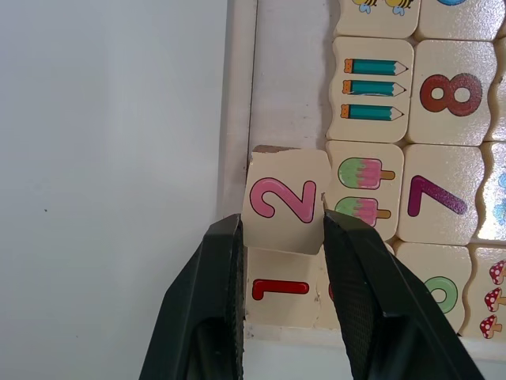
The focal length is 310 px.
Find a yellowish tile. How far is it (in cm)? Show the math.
Position in the image: (454, 74)
Edges: (446, 144), (458, 42)
Size in pixels = sqrt((458 - 446)^2 + (144 - 42)^2) = 103 px
Real size ≈ 3.5 cm
Depth = focal length * real size / size in pixels = 310 * 3.5 / 103 = 10.5 cm
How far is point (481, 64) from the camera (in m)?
0.106
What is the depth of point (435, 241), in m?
0.112
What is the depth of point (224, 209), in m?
0.116
